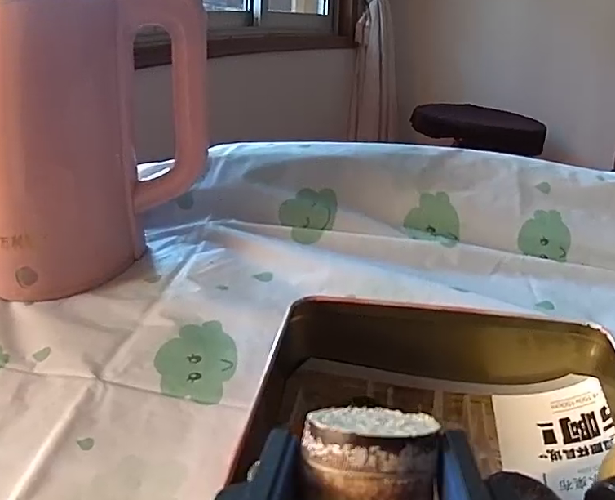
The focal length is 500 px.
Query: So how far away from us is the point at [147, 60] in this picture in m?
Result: 1.231 m
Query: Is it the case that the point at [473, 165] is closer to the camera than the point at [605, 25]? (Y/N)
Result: Y
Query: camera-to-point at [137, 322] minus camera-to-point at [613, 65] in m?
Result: -1.673 m
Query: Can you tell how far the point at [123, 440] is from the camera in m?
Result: 0.199 m
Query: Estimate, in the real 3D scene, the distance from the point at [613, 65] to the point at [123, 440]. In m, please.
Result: 2.531 m
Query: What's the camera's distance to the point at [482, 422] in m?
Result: 0.206 m
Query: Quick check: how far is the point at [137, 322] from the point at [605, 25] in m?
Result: 2.483 m
